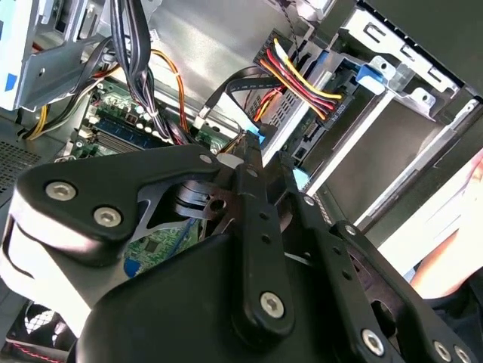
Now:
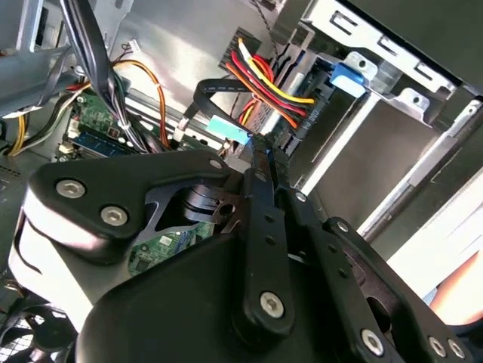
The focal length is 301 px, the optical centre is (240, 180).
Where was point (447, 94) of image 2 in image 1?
[451, 94]
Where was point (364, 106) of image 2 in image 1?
[381, 102]
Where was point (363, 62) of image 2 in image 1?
[384, 65]
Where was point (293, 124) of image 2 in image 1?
[321, 116]
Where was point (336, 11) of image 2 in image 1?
[370, 22]
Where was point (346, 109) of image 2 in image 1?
[365, 104]
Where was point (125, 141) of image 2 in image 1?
[143, 127]
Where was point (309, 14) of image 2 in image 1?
[346, 24]
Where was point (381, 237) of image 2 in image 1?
[389, 214]
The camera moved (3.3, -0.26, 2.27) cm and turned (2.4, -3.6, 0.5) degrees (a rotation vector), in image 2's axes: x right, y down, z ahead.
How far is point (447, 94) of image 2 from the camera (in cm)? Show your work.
Same point in image 1: (451, 94)
Lens distortion: small
With the camera's turn undone = (451, 94) rotated by (-2.4, 3.6, -0.5) degrees = (477, 102)
Disparity in x = 477 − 447 = 30 px
Pixels from centre = 477 − 240 = 237 px
Depth = (focal length × move right − pixels from centre × move ahead) ÷ disparity = (301 × 3.3 − 237 × 2.27) ÷ 30 = (993.3 − 537.99) ÷ 30 = 455.31 ÷ 30 = 15.2 cm
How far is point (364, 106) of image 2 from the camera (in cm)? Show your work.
Same point in image 1: (381, 102)
Lens distortion: small
With the camera's turn undone = (381, 102) rotated by (-2.4, 3.6, -0.5) degrees = (403, 112)
Disparity in x = 403 − 364 = 39 px
Pixels from centre = 403 − 240 = 163 px
Depth = (focal length × move right − pixels from centre × move ahead) ÷ disparity = (301 × 3.3 − 163 × 2.27) ÷ 39 = (993.3 − 370.01) ÷ 39 = 623.29 ÷ 39 = 16.0 cm
